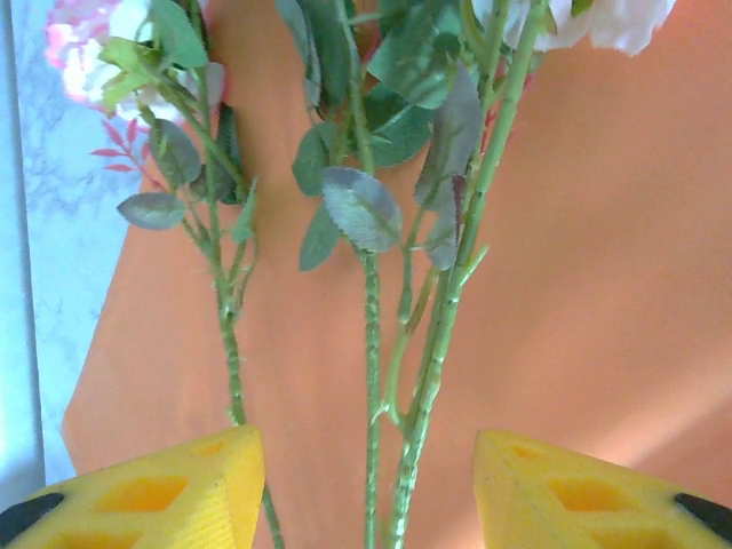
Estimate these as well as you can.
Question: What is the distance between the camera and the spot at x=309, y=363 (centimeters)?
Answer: 21

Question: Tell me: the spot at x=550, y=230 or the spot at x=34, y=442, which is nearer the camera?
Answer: spot at x=550, y=230

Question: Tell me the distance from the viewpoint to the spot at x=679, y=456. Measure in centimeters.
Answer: 12

